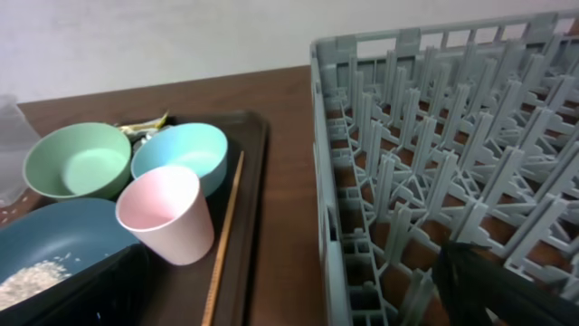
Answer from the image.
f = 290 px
How far sideways must you move the gripper to be aligned with the mint-green bowl seen at <77, 161>, in meters? Leave out the unit. Count right as positive.
Answer:
-0.299
Compute the distance from the fingertips to the pale pink cup seen at <161, 204>. Give it in meters. Leave out the unit.
Answer:
0.251
how far do the fingers have to go forward to get to the mint-green bowl seen at <77, 161>
Give it in meters. Leave out the unit.
Answer:
0.301
